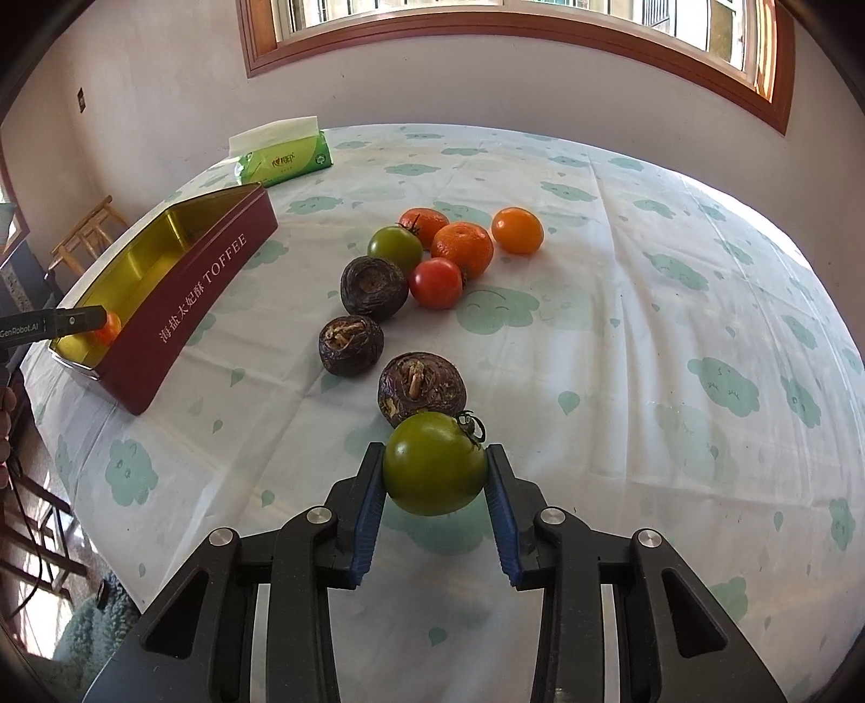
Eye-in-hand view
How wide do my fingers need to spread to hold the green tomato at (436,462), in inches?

1.3

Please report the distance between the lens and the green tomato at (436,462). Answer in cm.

9.6

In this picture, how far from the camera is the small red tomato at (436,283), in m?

0.187

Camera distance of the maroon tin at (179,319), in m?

0.191

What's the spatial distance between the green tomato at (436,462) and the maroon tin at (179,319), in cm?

22.0

